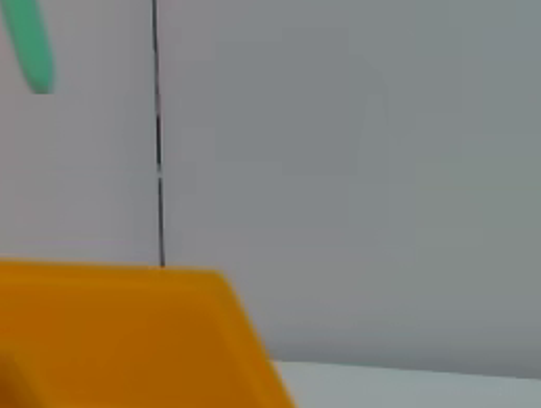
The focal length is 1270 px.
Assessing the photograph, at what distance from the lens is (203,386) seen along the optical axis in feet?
1.72

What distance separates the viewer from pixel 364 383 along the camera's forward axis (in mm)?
818

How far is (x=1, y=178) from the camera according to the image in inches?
33.37

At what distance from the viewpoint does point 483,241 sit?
83.3 cm

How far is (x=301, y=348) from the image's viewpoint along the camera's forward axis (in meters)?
0.89

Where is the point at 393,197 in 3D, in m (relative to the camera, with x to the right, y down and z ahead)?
(0.083, -0.004, 0.853)

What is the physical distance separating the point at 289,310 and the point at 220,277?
36.9 centimetres

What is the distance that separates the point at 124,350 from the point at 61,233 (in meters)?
0.34

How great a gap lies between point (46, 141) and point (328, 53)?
194 mm

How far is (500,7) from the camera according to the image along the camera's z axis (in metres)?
0.81

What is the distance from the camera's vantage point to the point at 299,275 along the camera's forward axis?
0.89 meters

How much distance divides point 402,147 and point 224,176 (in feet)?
0.43

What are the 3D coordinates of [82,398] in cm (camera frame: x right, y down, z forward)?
(-7.9, 8.2, 55.0)

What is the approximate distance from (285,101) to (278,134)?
2.4 centimetres

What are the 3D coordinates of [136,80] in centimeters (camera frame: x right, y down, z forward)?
(-9.2, -8.6, 89.8)

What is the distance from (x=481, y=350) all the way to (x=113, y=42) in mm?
321

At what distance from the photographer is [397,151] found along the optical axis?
849 millimetres

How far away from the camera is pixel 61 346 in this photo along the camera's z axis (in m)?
0.55
